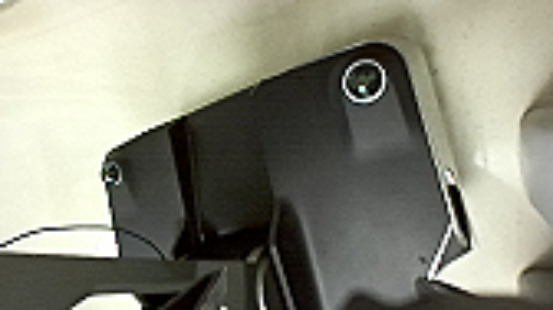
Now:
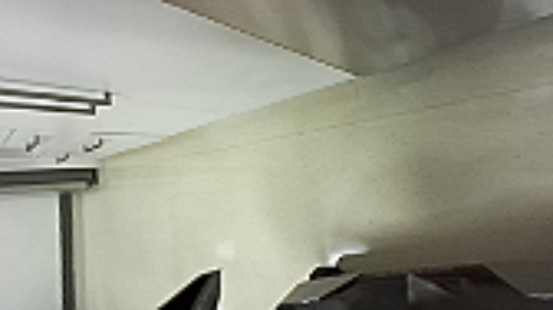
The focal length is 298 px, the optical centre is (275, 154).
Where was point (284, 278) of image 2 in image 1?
hidden
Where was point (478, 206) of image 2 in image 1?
[297, 46]
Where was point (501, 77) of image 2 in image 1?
out of view
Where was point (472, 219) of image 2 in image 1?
[292, 59]
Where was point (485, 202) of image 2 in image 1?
[302, 42]
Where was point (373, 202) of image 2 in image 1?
[212, 57]
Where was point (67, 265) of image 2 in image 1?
out of view
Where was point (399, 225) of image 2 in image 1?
[235, 76]
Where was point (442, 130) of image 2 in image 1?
out of view
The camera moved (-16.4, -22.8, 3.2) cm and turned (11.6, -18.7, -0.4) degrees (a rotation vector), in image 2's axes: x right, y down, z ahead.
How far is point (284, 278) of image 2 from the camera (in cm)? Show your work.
Match in image 1: hidden, so can't triangulate
Depth by eye ≈ 104.3 cm
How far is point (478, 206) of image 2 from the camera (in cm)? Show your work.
Match in image 1: (297, 46)
Lens distortion: small
Without the rotation = (297, 46) rotated by (-11.6, 18.7, 0.4) degrees = (398, 106)
Disparity in y = 106 − 206 = -100 px
Pixels from centre = 106 − 154 = -48 px
Depth = (focal length × move down − pixels from centre × move ahead) / disparity = (298 × (-22.8) − (-48) × 3.2) / (-100) = (-6794.4 − (-153.6)) / (-100) = -6640.8 / (-100) = 66.4 cm
